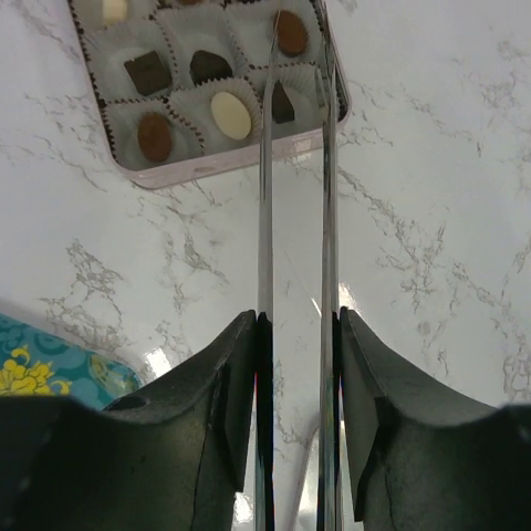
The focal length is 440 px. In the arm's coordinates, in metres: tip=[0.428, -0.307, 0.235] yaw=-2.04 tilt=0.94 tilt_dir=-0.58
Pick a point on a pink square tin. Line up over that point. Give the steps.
Pink square tin: at (218, 166)
Going straight down, the gripper lands at: (263, 303)
Error right in the image ≈ -0.036 m
Error up in the image ≈ 0.108 m
Image right, in the arm's axes = (cos(yaw), sin(yaw)) = (cos(-2.04), sin(-2.04)) = (-0.452, -0.892)
Image up, in the arm's axes = (-sin(yaw), cos(yaw)) = (0.892, -0.452)
Move = error right × image right + error up × image up = -0.036 × (-0.452, -0.892) + 0.108 × (0.892, -0.452) = (0.113, -0.017) m
New position = tip + move = (0.428, -0.307) + (0.113, -0.017) = (0.541, -0.324) m
Distance to move = √(0.113² + (-0.017)²) = 0.114 m
Lined up to begin with (within 0.02 m)? 0.114 ≥ 0.02, so no
